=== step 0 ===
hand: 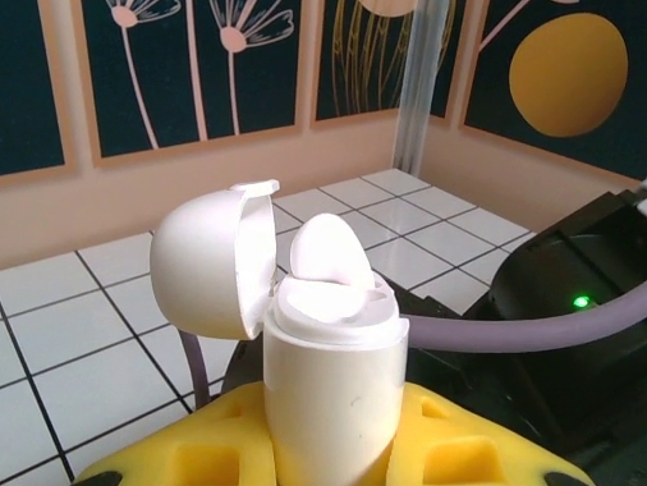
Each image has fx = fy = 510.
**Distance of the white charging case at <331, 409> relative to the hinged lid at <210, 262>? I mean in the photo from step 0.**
25 mm

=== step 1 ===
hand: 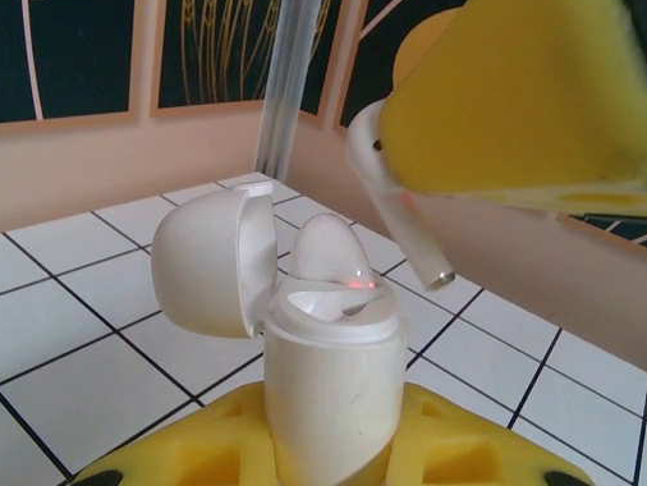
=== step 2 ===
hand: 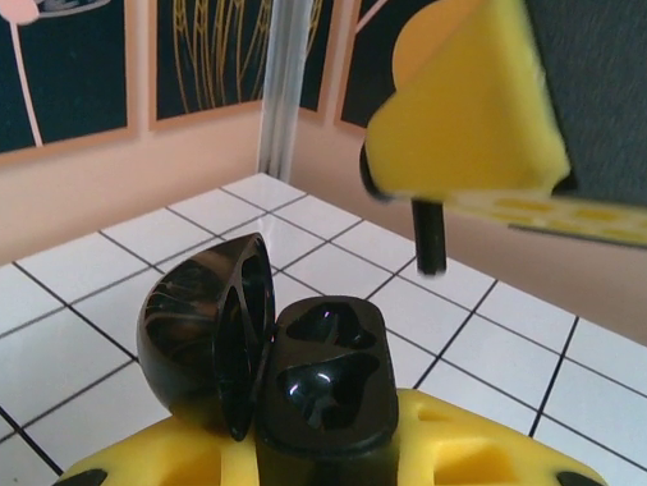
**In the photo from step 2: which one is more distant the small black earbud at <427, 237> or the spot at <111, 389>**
the spot at <111, 389>

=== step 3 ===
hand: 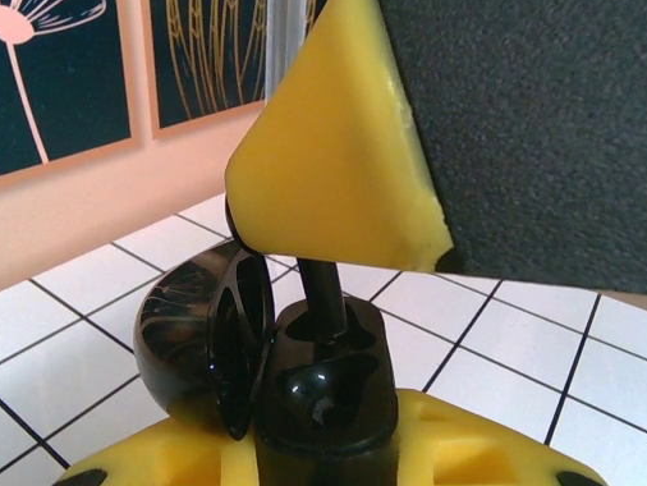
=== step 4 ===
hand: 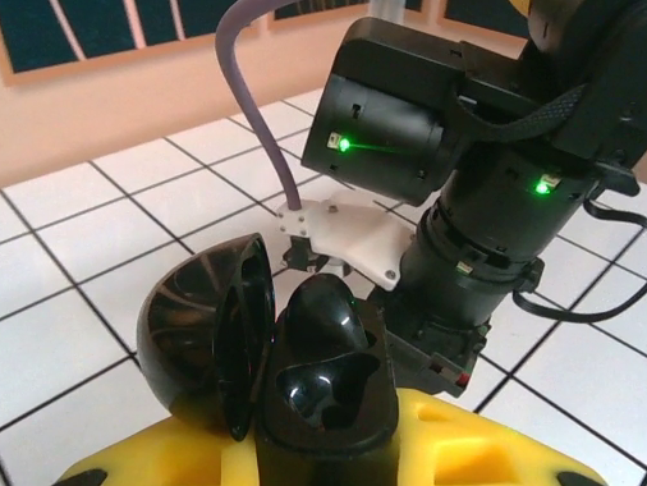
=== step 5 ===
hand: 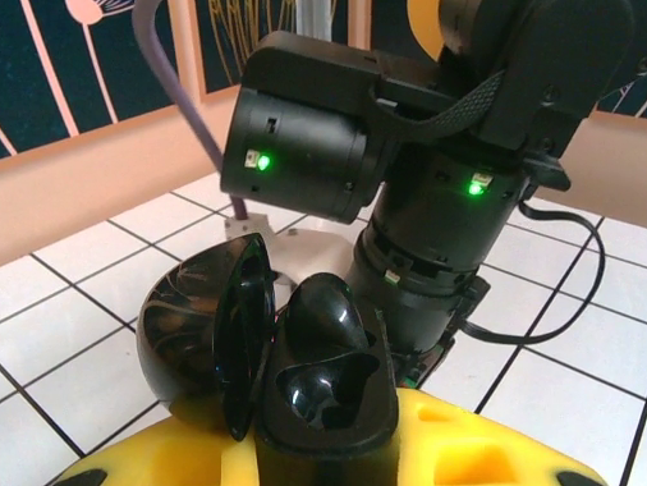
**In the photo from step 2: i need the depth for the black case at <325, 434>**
67 mm

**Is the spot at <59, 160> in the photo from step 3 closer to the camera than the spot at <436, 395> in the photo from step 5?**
no

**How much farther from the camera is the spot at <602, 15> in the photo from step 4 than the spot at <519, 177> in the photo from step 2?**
85 mm

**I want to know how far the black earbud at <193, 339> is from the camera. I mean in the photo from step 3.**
67 mm

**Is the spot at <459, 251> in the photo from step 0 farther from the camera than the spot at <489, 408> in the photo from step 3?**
yes

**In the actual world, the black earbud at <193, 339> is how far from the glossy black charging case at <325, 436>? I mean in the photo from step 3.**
21 mm

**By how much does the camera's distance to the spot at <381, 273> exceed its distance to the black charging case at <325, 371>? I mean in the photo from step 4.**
199 mm

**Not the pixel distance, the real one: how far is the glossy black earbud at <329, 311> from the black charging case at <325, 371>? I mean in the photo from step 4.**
11 mm

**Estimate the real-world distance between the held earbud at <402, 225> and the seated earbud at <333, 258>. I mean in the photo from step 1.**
13 mm

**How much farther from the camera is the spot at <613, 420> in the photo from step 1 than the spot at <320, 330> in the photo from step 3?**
392 mm

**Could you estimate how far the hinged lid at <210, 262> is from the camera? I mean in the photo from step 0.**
67 mm

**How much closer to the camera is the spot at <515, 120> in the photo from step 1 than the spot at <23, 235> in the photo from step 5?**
518 mm

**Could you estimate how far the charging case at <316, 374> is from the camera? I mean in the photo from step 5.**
80 mm

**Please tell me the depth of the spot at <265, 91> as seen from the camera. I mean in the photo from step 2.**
780 mm

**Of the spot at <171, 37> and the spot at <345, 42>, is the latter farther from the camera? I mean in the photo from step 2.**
yes

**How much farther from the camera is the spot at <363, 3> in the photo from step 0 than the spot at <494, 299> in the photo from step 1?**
169 mm

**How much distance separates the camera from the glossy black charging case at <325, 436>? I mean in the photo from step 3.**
66 mm

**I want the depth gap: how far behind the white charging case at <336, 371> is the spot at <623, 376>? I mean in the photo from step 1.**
483 mm

